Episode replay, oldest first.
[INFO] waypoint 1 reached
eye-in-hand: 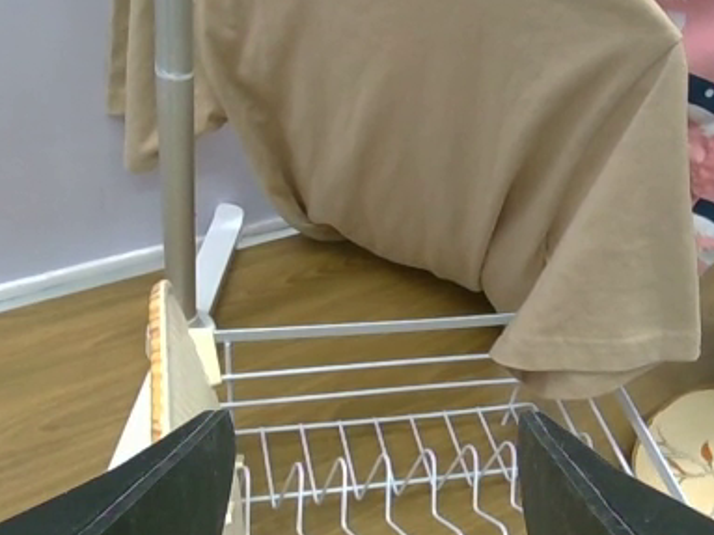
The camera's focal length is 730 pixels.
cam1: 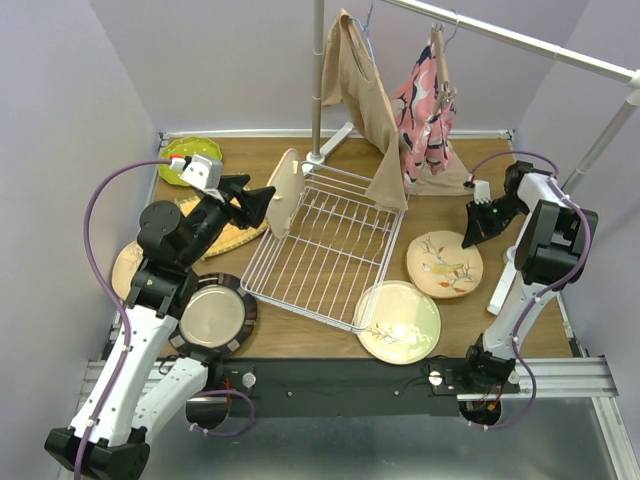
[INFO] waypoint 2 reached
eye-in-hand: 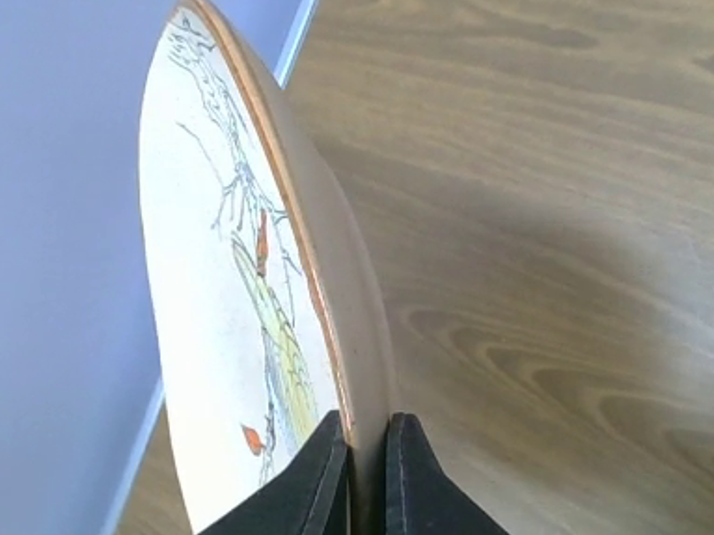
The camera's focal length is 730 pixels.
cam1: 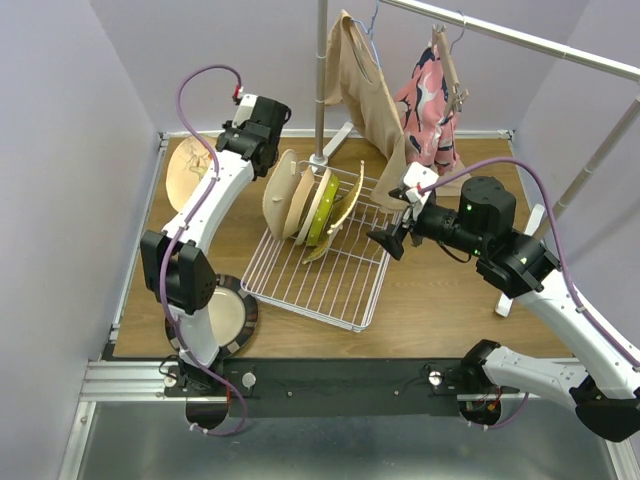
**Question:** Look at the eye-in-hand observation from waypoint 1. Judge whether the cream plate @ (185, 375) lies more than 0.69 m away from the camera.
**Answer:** No

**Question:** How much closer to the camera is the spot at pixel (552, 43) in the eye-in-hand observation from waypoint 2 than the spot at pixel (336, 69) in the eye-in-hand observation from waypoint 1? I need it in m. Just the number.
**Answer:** 0.168

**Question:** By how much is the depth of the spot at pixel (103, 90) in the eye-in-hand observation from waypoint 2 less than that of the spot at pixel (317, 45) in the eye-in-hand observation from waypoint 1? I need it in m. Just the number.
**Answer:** 0.117

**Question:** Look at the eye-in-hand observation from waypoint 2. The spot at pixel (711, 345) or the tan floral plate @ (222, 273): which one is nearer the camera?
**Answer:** tan floral plate @ (222, 273)

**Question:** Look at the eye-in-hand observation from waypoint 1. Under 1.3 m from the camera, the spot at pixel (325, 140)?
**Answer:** Yes

